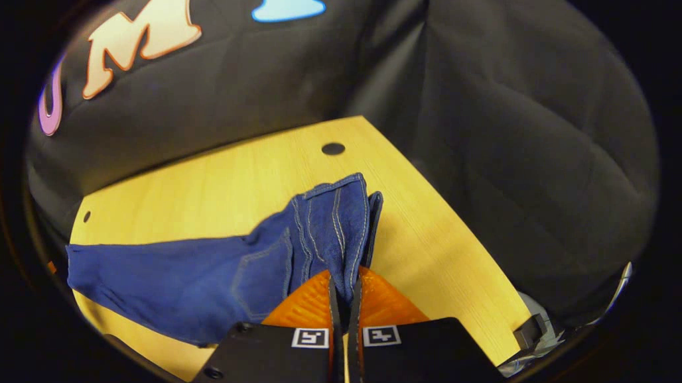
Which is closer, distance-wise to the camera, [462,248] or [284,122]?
[462,248]

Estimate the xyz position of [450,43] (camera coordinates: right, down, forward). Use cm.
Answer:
(31.8, -48.3, 40.5)

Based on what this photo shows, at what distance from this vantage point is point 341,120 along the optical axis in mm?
534

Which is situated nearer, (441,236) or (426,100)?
(441,236)

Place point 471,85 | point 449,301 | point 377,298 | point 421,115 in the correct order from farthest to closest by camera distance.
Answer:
point 421,115
point 471,85
point 449,301
point 377,298

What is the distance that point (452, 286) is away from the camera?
23.2 cm

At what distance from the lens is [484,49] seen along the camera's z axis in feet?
1.089

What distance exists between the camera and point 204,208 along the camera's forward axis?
0.333m

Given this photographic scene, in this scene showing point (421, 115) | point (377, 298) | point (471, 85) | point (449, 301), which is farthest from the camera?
point (421, 115)

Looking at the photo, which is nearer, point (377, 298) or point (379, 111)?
point (377, 298)

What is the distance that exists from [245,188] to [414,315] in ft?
1.206

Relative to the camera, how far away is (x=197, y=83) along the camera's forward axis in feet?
1.006

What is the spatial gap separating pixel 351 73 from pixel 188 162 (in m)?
0.473

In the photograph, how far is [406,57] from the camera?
43.8 centimetres

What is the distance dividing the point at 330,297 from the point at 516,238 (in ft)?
2.116

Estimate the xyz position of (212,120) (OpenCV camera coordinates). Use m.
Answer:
(-0.292, -0.176, 0.390)

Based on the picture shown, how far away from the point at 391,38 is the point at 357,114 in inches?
10.19

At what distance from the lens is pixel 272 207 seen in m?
0.338

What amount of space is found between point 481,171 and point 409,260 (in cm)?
45.6

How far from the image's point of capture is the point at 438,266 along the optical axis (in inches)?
10.07

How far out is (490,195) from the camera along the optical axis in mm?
526

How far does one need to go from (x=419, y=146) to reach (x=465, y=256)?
1.731 ft

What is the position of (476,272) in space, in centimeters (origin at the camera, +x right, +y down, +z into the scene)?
(19.5, 13.8, 24.1)
